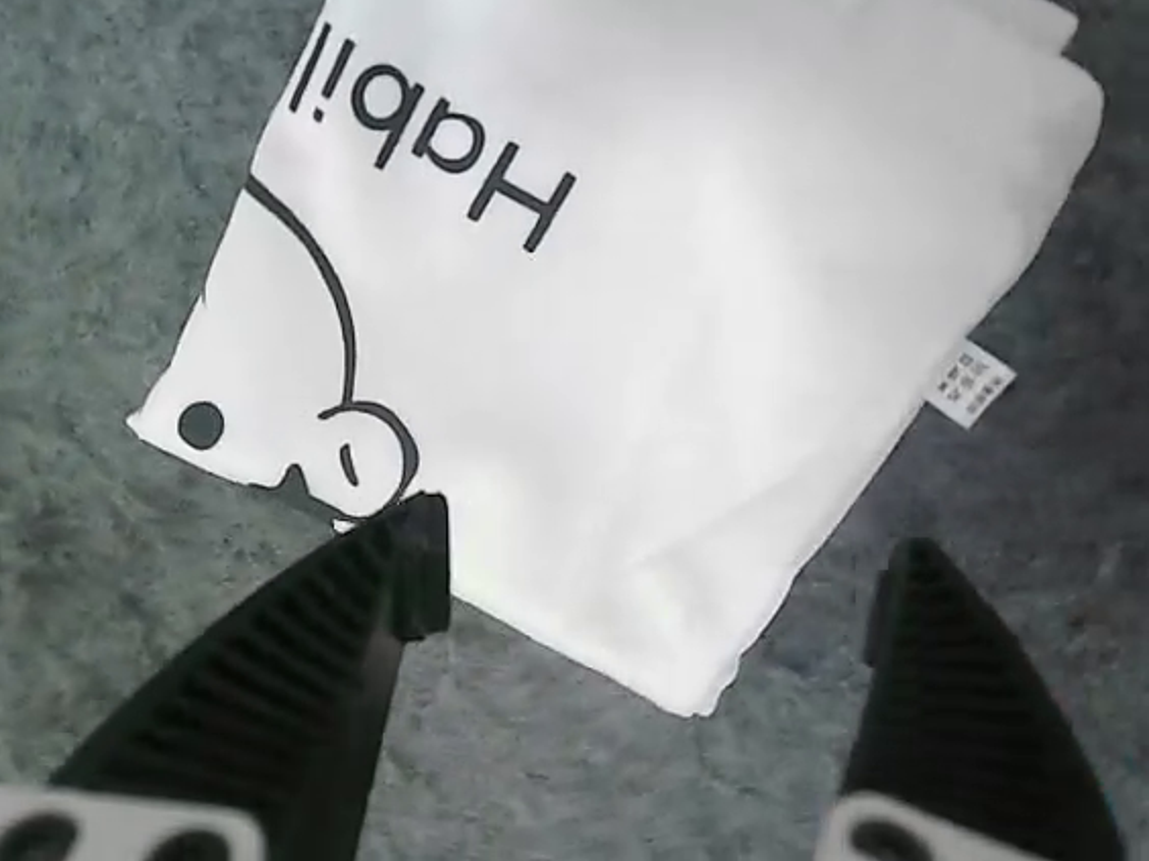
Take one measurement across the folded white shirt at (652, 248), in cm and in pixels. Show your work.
True span ~ 16.5 cm
Opposite edges: (294, 64), (930, 391)
Span in pixels = sqrt((930 - 294)**2 + (391 - 64)**2) = 715 px
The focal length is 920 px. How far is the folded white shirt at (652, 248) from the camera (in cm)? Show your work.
Depth = focal length * true span / span in pixels = 920 * 16.5 / 715 = 21.2 cm
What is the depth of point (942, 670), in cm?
9.3
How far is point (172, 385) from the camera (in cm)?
25.0
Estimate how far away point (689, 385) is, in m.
0.221
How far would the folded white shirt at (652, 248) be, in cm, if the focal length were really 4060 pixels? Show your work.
Depth = focal length * true span / span in pixels = 4060 * 16.5 / 715 = 93.7 cm
